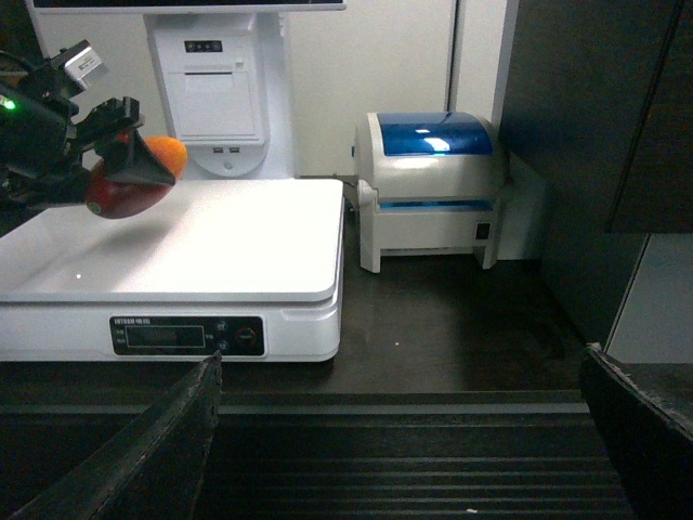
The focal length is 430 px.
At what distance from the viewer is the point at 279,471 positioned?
17.62 inches

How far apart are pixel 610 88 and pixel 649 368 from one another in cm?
25.9

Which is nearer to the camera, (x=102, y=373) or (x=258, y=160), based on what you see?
(x=102, y=373)

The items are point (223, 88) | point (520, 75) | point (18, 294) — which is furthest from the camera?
point (223, 88)

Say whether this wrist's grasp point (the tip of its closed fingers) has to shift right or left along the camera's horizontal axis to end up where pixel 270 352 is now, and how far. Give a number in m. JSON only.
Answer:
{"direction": "left", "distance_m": 0.085}

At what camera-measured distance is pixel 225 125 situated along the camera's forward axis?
1.980 feet

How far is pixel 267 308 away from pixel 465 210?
27.0 centimetres

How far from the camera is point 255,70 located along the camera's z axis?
569 millimetres

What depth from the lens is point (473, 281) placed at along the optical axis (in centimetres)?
54.3

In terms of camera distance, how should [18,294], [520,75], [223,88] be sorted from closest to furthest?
[18,294] < [520,75] < [223,88]

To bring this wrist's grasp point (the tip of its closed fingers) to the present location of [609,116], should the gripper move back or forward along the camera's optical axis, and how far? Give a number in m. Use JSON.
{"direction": "forward", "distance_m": 0.179}

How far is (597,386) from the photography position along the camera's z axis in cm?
9.2

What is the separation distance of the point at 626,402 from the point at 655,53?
23.7cm

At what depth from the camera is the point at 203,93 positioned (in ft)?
1.908

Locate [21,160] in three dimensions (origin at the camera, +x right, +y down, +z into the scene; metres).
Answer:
(-0.224, -0.072, 0.292)

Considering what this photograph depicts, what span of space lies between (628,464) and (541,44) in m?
0.405

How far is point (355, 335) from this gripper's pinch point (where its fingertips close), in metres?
0.354

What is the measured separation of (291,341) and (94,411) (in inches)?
7.01

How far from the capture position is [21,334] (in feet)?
1.233

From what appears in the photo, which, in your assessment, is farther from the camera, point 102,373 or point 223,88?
point 223,88

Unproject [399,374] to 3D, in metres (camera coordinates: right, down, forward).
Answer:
(0.038, 0.097, 0.404)

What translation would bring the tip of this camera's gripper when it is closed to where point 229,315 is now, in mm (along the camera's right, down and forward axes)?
(-115, 16, 263)

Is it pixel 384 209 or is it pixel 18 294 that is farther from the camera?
pixel 384 209

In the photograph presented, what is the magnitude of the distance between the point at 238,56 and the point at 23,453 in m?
0.491

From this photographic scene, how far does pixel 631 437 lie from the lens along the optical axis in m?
0.082

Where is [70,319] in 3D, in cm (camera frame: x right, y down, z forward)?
(-24.2, 4.2, 36.8)

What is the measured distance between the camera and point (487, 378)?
0.398m
